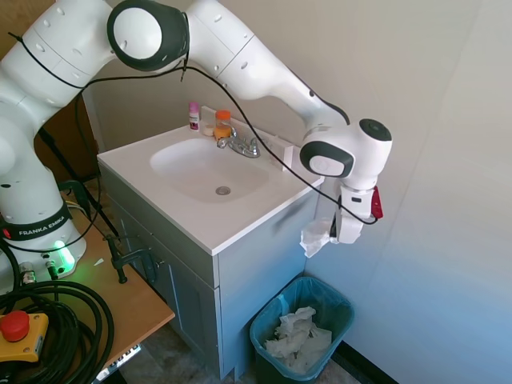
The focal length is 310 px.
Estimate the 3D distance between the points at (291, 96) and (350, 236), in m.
0.326
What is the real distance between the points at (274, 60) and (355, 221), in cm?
36.1
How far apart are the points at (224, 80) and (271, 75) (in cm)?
8.2
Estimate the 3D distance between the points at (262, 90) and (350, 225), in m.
0.333
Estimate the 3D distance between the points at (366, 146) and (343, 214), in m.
0.149
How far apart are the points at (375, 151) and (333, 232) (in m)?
0.286
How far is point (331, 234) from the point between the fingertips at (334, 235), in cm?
1.8
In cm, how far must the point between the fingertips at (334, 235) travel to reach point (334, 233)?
2.6
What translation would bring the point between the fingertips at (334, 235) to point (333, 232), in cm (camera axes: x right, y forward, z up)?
-0.8, -2.6, 1.2
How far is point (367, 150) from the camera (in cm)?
59.7
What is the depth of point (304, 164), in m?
0.641
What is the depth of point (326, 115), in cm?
67.1
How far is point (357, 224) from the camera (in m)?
0.665
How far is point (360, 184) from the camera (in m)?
0.653
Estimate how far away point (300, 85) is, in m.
0.651
